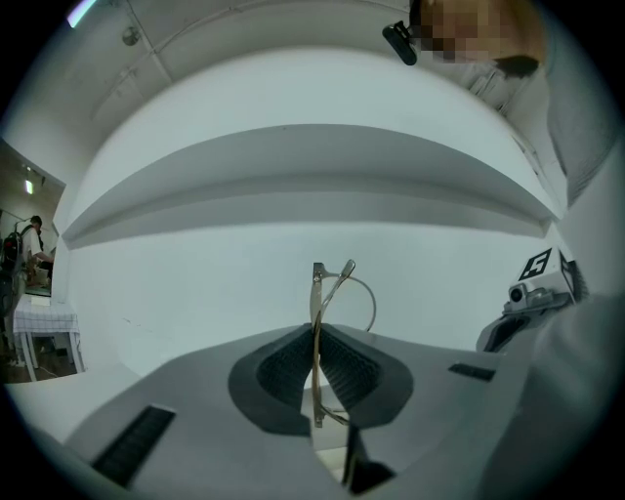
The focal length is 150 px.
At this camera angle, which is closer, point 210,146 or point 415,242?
point 210,146

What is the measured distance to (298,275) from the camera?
0.34 meters

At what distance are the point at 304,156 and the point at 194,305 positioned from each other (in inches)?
19.00

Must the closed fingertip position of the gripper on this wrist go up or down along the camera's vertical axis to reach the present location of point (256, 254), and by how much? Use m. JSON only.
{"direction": "up", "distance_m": 0.043}

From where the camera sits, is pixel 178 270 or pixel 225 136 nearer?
pixel 225 136

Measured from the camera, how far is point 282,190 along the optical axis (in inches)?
15.08

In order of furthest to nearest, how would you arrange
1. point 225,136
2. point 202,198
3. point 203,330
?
point 202,198, point 203,330, point 225,136

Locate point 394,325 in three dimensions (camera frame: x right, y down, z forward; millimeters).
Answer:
(198, 187, 313)

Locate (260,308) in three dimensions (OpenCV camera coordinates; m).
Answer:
(-0.125, 0.136, 0.321)

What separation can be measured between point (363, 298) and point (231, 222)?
15.45 inches

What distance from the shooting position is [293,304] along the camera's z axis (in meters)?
0.32

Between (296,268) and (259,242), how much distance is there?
0.374ft

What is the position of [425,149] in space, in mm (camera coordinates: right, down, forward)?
(272, -244, 266)

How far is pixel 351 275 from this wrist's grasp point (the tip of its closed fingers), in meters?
0.24

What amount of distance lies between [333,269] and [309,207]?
168 millimetres

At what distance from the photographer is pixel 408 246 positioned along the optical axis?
35.1cm

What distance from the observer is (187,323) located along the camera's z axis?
1.022 feet

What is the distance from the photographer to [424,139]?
23.8 centimetres

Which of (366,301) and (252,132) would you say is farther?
(366,301)

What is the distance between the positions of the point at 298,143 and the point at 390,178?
28.4 centimetres

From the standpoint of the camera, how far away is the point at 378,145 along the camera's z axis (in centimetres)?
28.2

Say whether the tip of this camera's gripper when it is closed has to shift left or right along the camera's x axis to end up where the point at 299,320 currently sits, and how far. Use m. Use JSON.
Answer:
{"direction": "left", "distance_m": 0.040}

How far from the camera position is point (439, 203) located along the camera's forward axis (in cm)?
38.0

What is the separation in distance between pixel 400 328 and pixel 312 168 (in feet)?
1.56

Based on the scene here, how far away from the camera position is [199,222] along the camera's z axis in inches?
14.74

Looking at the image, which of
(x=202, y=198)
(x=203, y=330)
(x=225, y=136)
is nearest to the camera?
(x=225, y=136)

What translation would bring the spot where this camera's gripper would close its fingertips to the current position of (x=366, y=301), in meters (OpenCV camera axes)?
(0.117, 0.068, 0.216)
